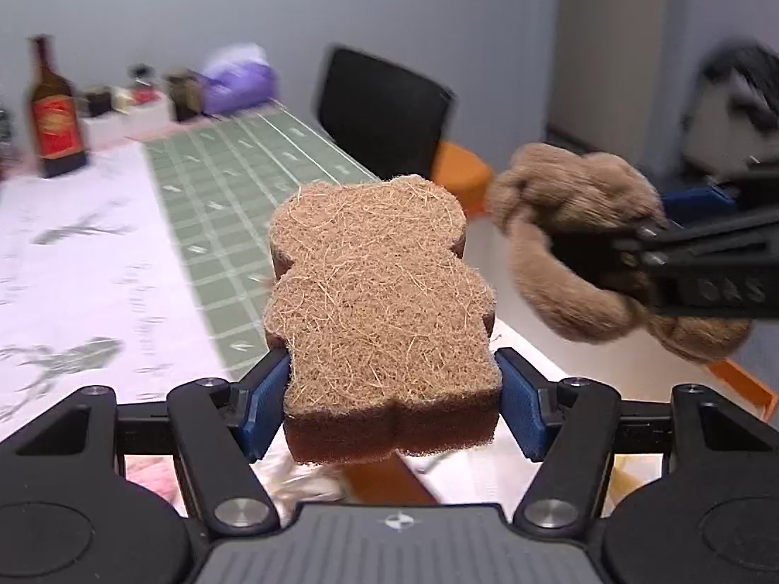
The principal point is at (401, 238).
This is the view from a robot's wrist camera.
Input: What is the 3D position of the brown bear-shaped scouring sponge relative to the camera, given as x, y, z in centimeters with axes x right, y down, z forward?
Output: [-0.5, 2.2, 15.5]
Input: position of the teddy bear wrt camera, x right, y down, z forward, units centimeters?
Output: [7.9, -1.9, 21.2]
